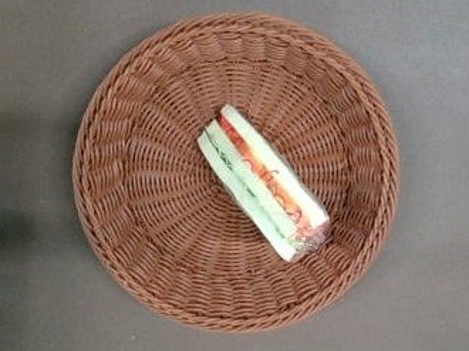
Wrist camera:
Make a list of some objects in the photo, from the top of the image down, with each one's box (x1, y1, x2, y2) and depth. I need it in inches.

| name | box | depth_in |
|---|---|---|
| brown wicker basket | [72, 14, 399, 333] | 21.4 |
| wrapped sandwich | [198, 105, 330, 261] | 17.2 |

